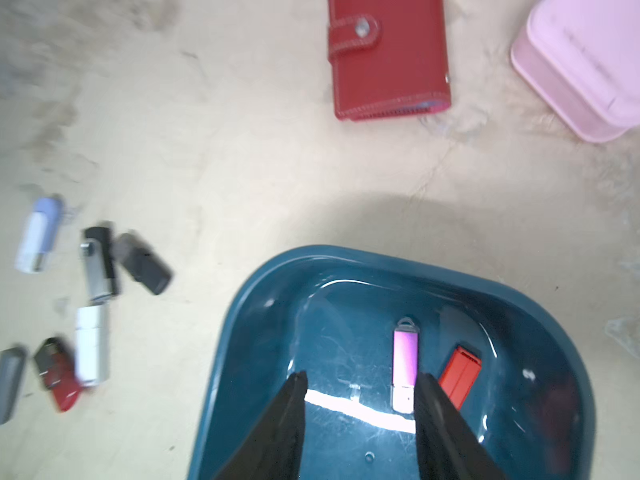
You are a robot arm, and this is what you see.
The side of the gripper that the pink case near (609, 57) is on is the right.
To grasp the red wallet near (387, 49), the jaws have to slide right.
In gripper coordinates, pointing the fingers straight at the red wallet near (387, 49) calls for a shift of 0.02 m right and 0.11 m up.
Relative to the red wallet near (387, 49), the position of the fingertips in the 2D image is lower.
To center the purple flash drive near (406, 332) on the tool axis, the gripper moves 0.03 m right and 0.04 m down.
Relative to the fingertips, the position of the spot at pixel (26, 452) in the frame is lower.
